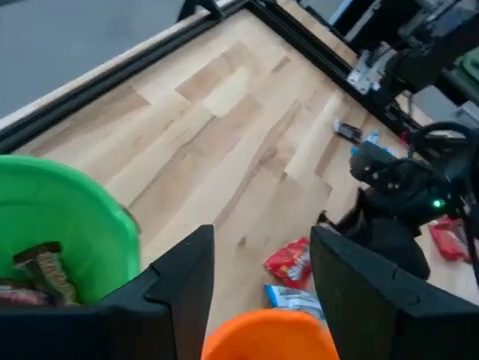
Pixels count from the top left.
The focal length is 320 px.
lateral move to align with the dark brown candy near (39, 261): Left 7.5 in.
remaining stroke from the gripper tips to the dark brown candy near (39, 261): 6.1 in.
Image-frame vertical shift to point the gripper at the red candy wrapper near (287, 264): Down.
Vertical end effector aim correction toward the dark brown candy near (39, 261) (wrist cam): Down.
lateral gap from the fingertips to the red candy wrapper near (287, 264): Right 2.4 in.
